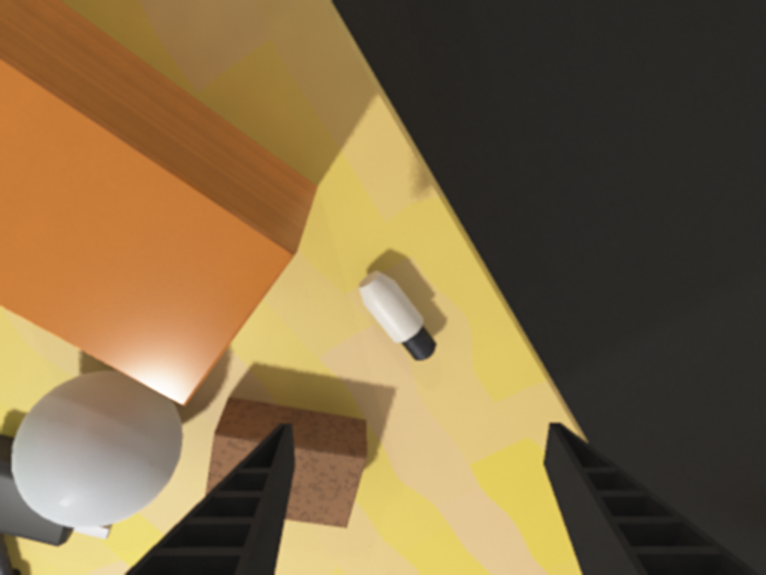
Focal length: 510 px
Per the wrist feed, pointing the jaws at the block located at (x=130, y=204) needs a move up.
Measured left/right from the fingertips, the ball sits 11 cm to the left.
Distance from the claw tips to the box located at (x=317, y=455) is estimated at 8 cm.
